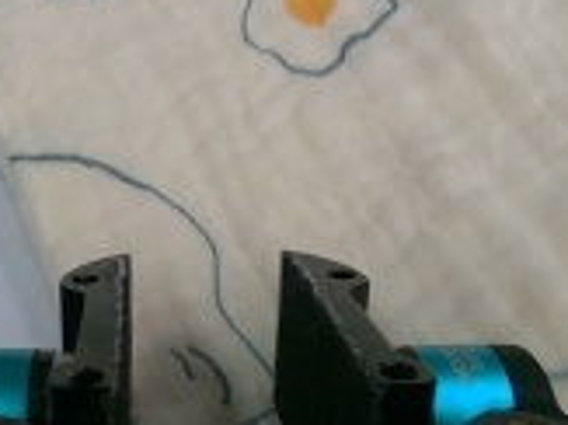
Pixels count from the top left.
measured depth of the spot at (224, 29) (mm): 152
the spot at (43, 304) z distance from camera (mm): 121
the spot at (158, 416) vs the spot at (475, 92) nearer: spot at (158, 416)
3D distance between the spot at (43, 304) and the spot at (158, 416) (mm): 29
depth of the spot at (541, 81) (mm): 139
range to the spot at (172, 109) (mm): 142
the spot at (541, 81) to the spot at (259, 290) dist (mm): 59
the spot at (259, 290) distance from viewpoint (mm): 120
